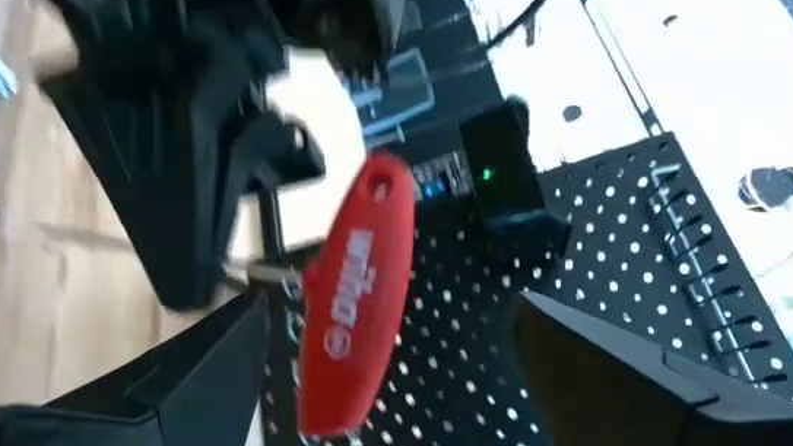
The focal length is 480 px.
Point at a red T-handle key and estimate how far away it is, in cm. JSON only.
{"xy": [358, 274], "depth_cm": 12.0}
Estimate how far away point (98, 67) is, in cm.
12.9
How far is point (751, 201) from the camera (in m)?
2.87
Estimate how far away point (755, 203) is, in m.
2.85
